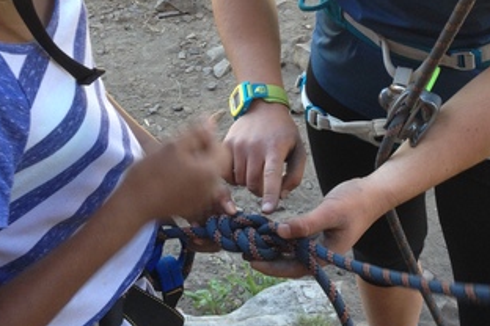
How long is the knot in rope at x=248, y=239 physically? In m, please. Use a full sentence. -> The length of the knot in rope at x=248, y=239 is about 0.16 metres.
